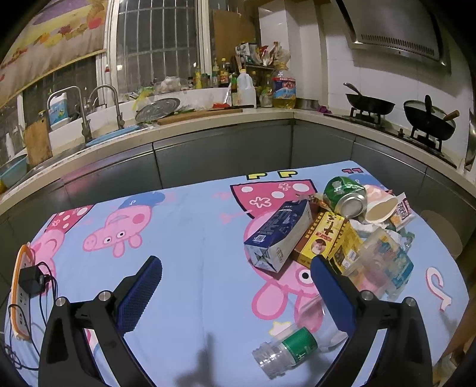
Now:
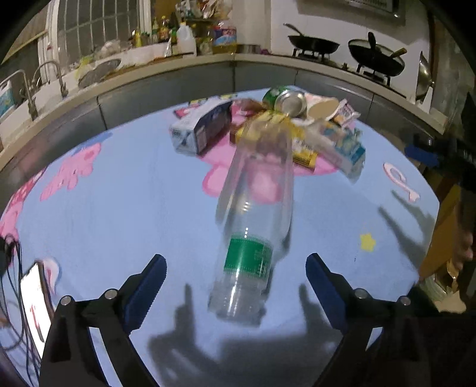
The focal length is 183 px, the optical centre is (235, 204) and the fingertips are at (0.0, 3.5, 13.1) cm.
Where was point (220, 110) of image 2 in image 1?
[289, 215]
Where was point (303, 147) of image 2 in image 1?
[355, 260]
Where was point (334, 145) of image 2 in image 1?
[386, 267]
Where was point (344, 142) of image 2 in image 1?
[396, 261]
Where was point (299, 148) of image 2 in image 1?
[351, 262]
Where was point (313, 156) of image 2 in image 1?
[363, 275]
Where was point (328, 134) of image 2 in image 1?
[383, 251]
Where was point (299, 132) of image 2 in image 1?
[355, 241]
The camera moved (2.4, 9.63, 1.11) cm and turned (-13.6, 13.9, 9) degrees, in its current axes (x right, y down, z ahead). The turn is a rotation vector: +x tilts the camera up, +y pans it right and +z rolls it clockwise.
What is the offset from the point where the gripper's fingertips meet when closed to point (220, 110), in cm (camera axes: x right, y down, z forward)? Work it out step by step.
Same point in image 1: (289, 215)
Lens distortion: too large to triangulate
Depth by eye ≈ 26.4 cm
Right of the camera ≈ -2.4 cm
Down from the camera ≈ -15.1 cm
From the fingertips = (right, down, depth) − fingertips = (-2.4, -15.1, 26.4) − (0.0, 3.5, 13.1) = (-2.4, -18.6, 13.3) cm
Between the fingers? no
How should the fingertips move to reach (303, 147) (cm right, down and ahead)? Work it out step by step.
Same point in image 1: (355, 260)
Lens distortion: too large to triangulate
Depth by eye ≈ 26.8 cm
Right of the camera ≈ 10.9 cm
Down from the camera ≈ -9.2 cm
From the fingertips = (right, down, depth) − fingertips = (10.9, -9.2, 26.8) − (0.0, 3.5, 13.1) = (10.9, -12.7, 13.7) cm
Between the fingers? no
